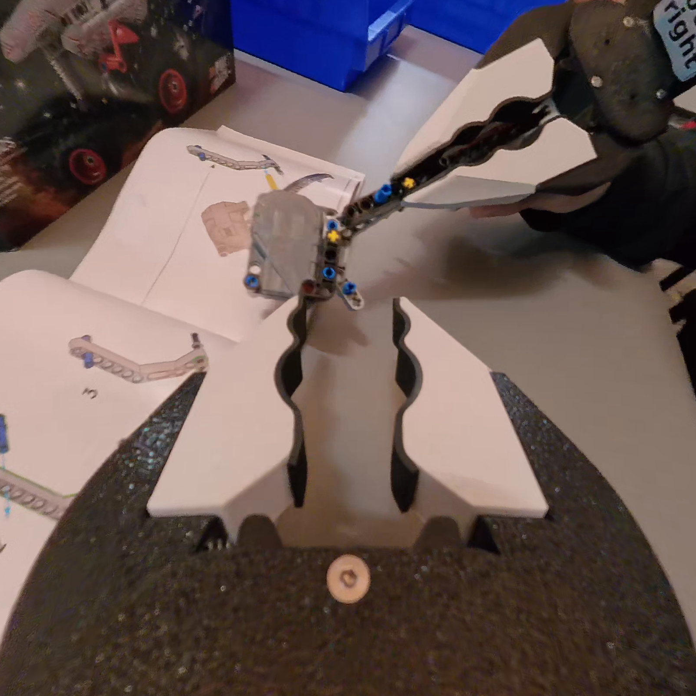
camera to the spot at (261,265) distance pls
Options: 274 mm | 153 mm
153 mm

how far away is the spot at (655,455) from the camera in this shot
Options: 688 mm | 382 mm | 212 mm
212 mm

Between the spot at (113,495) and the spot at (633,406), which is at greater depth?
Options: the spot at (113,495) | the spot at (633,406)
the spot at (633,406)

I want to know how far the spot at (322,419) is from the camera.
Options: 183 mm | 381 mm | 794 mm
183 mm

Is the spot at (113,531) less than 100 mm from the camera?
Options: Yes | No
Yes

